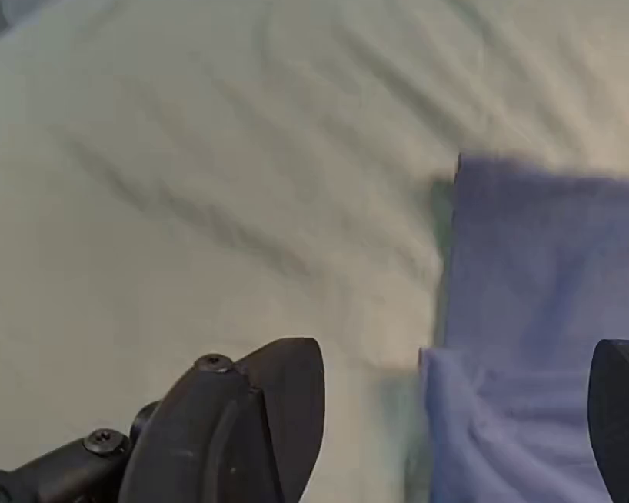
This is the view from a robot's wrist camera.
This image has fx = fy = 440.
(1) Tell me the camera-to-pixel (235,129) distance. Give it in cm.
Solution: Roughly 37.3 centimetres
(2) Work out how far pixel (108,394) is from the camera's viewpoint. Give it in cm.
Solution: Roughly 24.4 centimetres
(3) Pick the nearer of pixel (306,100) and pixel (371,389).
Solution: Pixel (371,389)
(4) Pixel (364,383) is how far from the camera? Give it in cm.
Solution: Roughly 22.6 centimetres
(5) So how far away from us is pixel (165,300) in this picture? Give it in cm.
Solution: Roughly 27.7 centimetres
